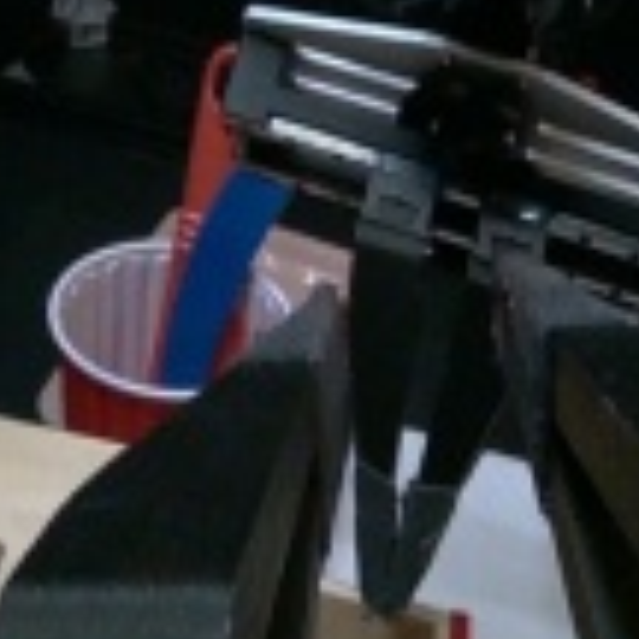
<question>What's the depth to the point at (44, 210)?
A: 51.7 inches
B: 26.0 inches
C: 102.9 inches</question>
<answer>B</answer>
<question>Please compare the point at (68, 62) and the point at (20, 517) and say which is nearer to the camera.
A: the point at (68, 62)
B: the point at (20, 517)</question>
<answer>B</answer>
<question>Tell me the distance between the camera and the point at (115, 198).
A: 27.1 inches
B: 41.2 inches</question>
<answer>A</answer>
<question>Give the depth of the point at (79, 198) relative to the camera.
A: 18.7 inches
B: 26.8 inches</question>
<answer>B</answer>
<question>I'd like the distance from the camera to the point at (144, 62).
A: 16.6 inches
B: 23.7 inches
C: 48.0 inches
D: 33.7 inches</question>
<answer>D</answer>
